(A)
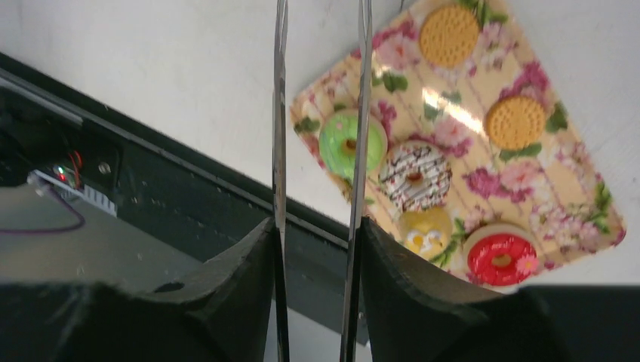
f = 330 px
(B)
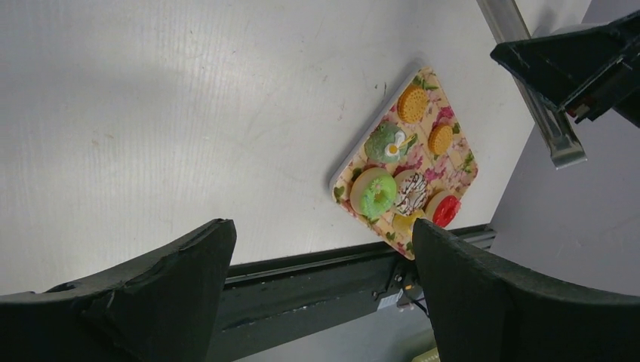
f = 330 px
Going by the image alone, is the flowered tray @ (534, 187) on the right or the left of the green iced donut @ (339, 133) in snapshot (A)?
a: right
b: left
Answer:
a
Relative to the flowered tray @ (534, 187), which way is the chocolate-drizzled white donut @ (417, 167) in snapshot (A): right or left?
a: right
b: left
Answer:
b
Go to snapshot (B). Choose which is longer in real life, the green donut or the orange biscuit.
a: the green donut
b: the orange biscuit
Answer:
a
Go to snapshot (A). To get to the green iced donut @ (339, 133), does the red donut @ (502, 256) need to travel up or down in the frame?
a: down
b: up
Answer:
b
